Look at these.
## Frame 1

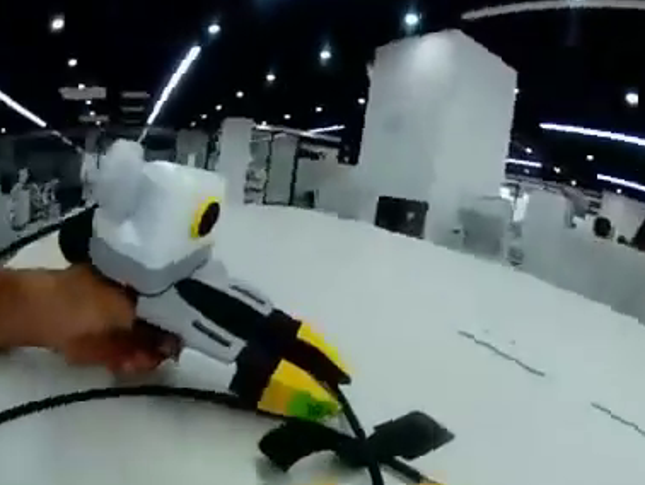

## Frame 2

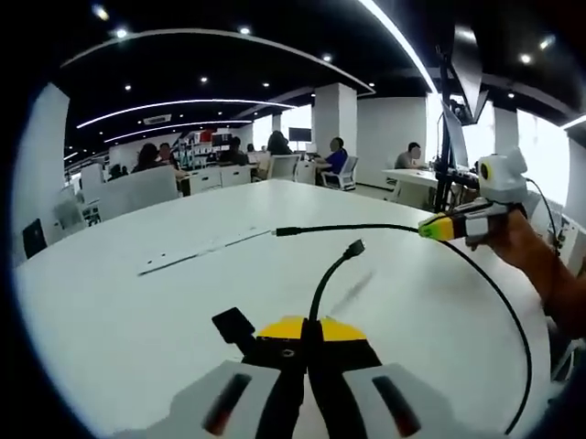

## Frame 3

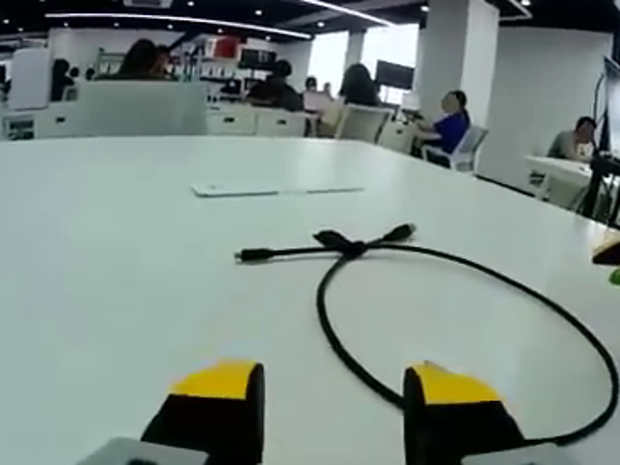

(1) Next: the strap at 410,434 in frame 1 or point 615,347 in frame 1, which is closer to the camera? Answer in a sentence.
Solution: Between the strap at 410,434 in frame 1 and point 615,347 in frame 1, the one that comes first in depth is the strap at 410,434 in frame 1.
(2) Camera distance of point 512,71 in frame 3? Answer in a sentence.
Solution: The distance between the lens and point 512,71 in frame 3 is 453 cm.
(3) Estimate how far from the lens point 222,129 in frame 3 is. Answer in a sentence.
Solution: Seen from the camera, point 222,129 in frame 3 lies at a depth of 236 cm.
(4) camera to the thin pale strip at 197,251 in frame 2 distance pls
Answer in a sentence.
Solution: The estimated depth of the thin pale strip at 197,251 in frame 2 from the camera is 32 cm.
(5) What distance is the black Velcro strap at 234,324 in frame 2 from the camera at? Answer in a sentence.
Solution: The distance between the lens and the black Velcro strap at 234,324 in frame 2 is 18 cm.
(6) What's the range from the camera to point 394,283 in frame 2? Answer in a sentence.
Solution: Point 394,283 in frame 2 appears at a camera distance of 25 cm.
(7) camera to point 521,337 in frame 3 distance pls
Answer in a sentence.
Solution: Point 521,337 in frame 3 sits 25 cm from the camera.
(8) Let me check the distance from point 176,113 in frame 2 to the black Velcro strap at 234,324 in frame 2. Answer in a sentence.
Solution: A string stretched from point 176,113 in frame 2 to the black Velcro strap at 234,324 in frame 2 would measure 689 cm.
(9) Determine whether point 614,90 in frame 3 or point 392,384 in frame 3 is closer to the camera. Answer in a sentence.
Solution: Of the two, point 614,90 in frame 3 and point 392,384 in frame 3, the one nearest the camera is point 392,384 in frame 3.
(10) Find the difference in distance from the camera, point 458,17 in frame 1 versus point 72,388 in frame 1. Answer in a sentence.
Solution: The extra depth of point 458,17 in frame 1 over point 72,388 in frame 1 is 230 cm.
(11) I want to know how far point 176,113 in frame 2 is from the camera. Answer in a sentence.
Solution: The distance between the lens and point 176,113 in frame 2 is 436 cm.
